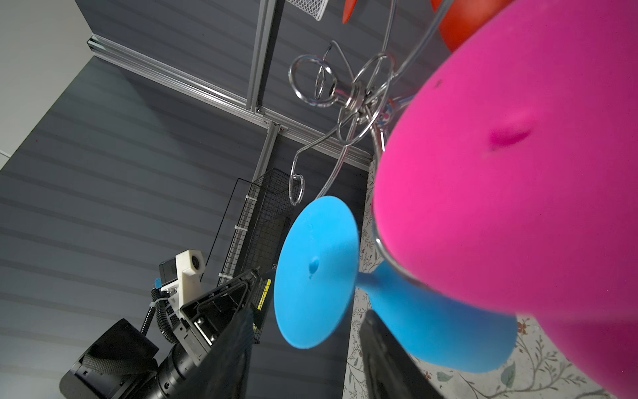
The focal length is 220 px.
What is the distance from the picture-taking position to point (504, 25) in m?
0.06

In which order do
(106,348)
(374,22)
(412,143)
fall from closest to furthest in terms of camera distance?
(412,143) → (106,348) → (374,22)

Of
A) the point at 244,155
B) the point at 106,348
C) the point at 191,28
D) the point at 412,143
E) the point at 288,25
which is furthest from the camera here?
the point at 244,155

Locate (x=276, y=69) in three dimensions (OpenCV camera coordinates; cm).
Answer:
(-11.9, -33.5, 60.6)

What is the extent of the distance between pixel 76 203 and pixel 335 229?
73.7cm

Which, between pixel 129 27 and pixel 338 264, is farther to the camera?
pixel 129 27

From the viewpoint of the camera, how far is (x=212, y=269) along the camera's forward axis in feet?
1.98

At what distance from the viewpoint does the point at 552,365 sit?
26.9 centimetres

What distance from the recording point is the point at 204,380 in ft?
0.20

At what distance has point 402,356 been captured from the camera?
6.9 centimetres

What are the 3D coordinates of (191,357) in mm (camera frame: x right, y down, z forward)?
(-133, 154, 229)

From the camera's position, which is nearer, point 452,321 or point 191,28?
point 452,321

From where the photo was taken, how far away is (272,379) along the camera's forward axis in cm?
59.0

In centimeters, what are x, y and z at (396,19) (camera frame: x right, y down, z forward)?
(15.6, -34.0, 45.6)

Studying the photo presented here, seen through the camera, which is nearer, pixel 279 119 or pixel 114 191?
pixel 114 191

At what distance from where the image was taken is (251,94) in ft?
2.26

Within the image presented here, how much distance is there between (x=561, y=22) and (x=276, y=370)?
2.414 ft

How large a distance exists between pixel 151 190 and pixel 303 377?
25.10 inches

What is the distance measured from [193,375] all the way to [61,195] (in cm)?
76.0

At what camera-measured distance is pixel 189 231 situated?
60.7 cm

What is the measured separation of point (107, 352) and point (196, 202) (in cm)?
44.8

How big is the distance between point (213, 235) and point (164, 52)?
1.715 ft

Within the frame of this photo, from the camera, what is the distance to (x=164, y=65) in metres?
0.67
